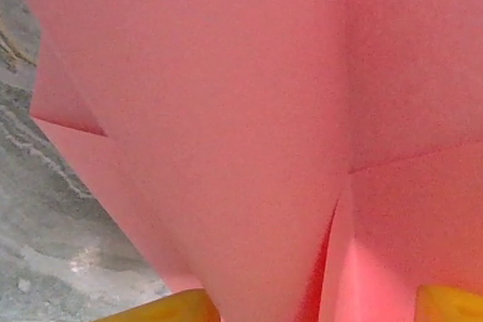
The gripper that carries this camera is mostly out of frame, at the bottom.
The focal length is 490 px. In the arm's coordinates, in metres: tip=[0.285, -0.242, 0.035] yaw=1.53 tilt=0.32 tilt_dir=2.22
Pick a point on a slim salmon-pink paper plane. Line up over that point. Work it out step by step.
Slim salmon-pink paper plane: at (341, 78)
Where the gripper would land: (313, 311)
Offset right in the picture ~ 0.007 m
Offset up in the picture ~ 0.043 m
Picture right, in the arm's axes = (cos(yaw), sin(yaw)) = (cos(1.53), sin(1.53)) = (0.041, 0.999)
Picture up, in the arm's axes = (-sin(yaw), cos(yaw)) = (-0.999, 0.041)
Move = offset right * picture right + offset up * picture up = 0.007 * (0.041, 0.999) + 0.043 * (-0.999, 0.041) = (-0.043, 0.009) m
Goal = tip + move = (0.285, -0.242) + (-0.043, 0.009) = (0.242, -0.233) m
Distance to move = sqrt((-0.043)**2 + 0.009**2) = 0.044 m
Lined up already (within 0.02 m)? 0.044 >= 0.02, so no
